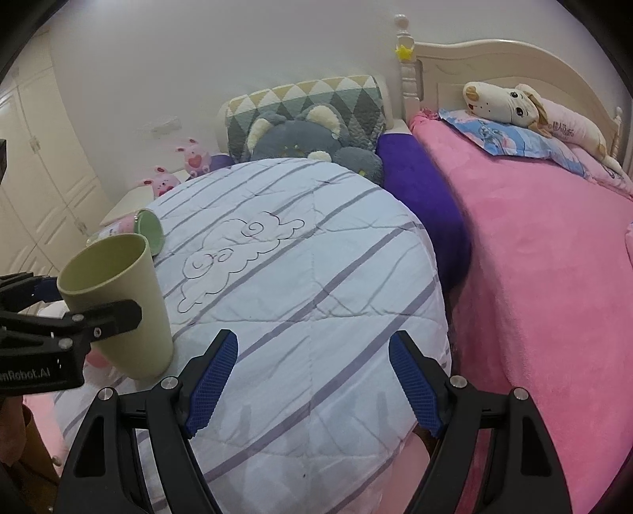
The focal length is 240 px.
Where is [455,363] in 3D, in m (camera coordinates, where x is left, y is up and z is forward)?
(-0.351, -0.225, 0.492)

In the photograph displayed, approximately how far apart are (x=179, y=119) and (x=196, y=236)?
3.982 feet

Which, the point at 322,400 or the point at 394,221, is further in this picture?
the point at 394,221

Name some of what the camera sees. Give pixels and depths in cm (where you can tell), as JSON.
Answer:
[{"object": "pink blanket", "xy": [534, 277]}, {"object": "cup", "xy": [144, 339], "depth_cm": 12.9}]

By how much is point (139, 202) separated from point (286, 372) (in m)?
1.474

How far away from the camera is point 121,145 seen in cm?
110.1

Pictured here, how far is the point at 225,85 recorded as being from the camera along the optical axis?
86.8 cm

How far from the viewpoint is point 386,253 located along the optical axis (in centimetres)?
20.4

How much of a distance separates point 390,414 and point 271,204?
258 mm

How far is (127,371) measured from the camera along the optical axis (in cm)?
12.8

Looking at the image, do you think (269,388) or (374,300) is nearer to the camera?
(269,388)

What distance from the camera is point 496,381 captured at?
299mm

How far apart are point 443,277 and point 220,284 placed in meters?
0.480

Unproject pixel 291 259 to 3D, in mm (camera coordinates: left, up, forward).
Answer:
(19, 10, 222)

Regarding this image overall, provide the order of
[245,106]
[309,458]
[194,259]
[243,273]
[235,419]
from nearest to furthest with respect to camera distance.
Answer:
[309,458] → [235,419] → [243,273] → [194,259] → [245,106]

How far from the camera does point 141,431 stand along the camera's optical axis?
5.15 inches

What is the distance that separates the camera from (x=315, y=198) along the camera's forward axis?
28.1 centimetres

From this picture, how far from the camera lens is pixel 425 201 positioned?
473mm
